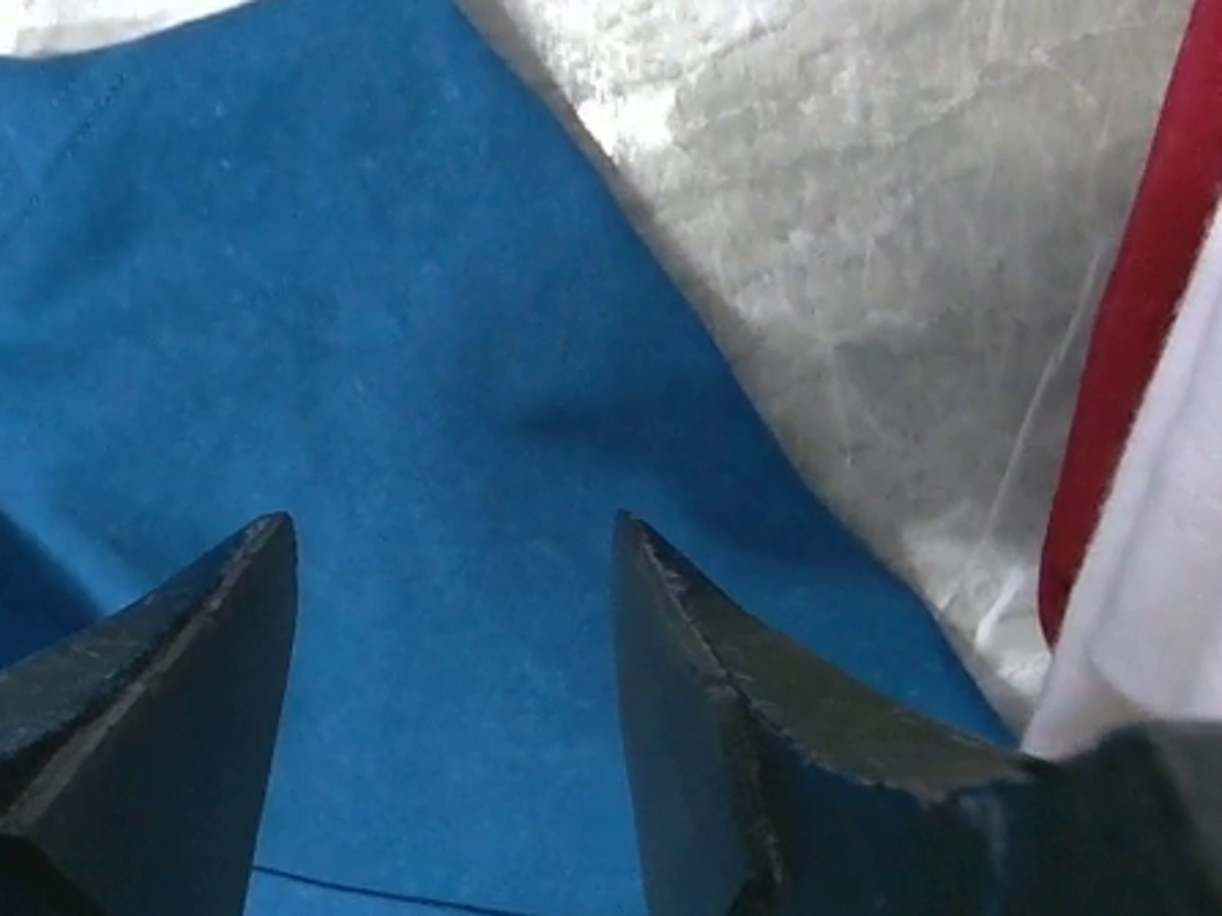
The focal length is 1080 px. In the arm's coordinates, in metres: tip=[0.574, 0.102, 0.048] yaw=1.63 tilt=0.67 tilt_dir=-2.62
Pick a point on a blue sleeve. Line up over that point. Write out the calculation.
Blue sleeve: at (304, 307)
Going straight down, the gripper lands at: (508, 481)
Error right in the image ~ -0.034 m
Error up in the image ~ 0.027 m
Image right, in the arm's axes = (cos(yaw), sin(yaw)) = (cos(1.63), sin(1.63)) = (-0.059, 0.998)
Image up, in the arm's axes = (-sin(yaw), cos(yaw)) = (-0.998, -0.059)
Move = error right * image right + error up * image up = -0.034 * (-0.059, 0.998) + 0.027 * (-0.998, -0.059) = (-0.025, -0.036) m
New position = tip + move = (0.574, 0.102) + (-0.025, -0.036) = (0.549, 0.066) m
Distance to move = sqrt((-0.025)**2 + (-0.036)**2) = 0.044 m
Lined up to begin with (within 0.02 m)? 0.044 >= 0.02, so no
